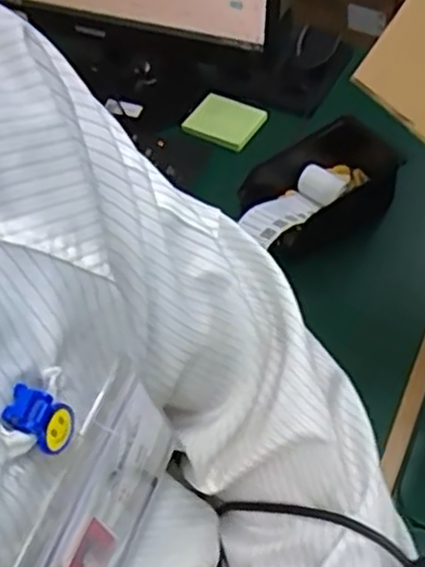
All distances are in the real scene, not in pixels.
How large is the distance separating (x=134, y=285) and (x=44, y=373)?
0.193 ft

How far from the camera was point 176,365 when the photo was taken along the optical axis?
1.152 feet

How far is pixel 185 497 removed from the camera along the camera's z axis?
1.362 ft

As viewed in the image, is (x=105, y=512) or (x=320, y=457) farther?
(x=320, y=457)

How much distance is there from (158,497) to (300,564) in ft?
0.272

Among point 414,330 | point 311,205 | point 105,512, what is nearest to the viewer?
point 105,512

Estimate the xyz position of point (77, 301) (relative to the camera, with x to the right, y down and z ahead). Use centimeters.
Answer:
(-4.7, 0.6, 27.4)

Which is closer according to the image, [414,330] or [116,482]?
[116,482]

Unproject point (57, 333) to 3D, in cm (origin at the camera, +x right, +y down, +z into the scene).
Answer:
(-5.3, 1.7, 27.0)

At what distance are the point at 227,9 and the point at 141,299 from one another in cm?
58.7

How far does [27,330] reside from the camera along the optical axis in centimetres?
26.0

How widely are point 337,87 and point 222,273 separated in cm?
62.9

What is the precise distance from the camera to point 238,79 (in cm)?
95.5

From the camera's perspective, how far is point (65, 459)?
0.284 metres

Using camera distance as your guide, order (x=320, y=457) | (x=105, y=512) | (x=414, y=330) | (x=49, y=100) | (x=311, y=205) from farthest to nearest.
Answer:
(x=311, y=205) → (x=414, y=330) → (x=320, y=457) → (x=105, y=512) → (x=49, y=100)

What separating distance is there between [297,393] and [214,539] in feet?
0.317

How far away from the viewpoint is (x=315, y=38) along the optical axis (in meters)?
0.939

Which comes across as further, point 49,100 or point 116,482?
point 116,482

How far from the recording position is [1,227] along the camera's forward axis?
0.831 feet

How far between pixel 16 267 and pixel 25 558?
104mm

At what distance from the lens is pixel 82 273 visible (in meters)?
0.272

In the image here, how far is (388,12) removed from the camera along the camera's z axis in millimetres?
1628

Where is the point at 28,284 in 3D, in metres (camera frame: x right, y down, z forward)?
(-0.061, 0.000, 0.259)
